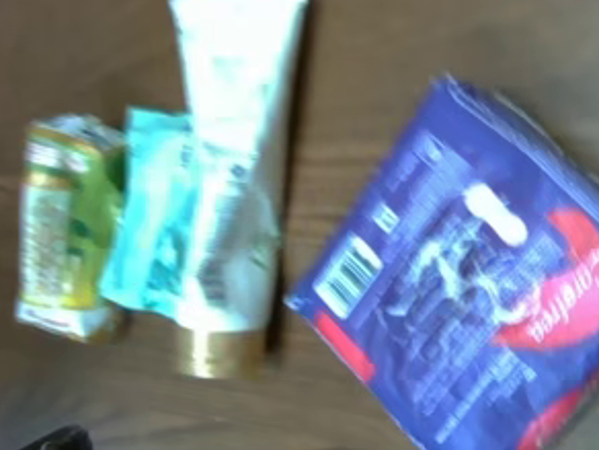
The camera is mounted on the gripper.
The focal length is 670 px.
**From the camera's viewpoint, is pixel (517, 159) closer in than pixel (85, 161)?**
Yes.

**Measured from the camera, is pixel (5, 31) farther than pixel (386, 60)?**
Yes.

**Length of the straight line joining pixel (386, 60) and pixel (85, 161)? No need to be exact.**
Measured in 3D, the distance from pixel (386, 60) to pixel (85, 161) is 199 mm.

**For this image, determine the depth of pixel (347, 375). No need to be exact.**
In this image, the depth of pixel (347, 375) is roughly 361 mm.

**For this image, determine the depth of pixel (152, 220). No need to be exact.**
From where the picture was taken, pixel (152, 220) is about 409 mm away.

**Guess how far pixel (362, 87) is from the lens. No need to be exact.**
Measured from the camera, pixel (362, 87) is 354 mm away.

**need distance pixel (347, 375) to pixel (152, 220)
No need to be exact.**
distance from pixel (347, 375) to pixel (152, 220) is roughly 147 mm

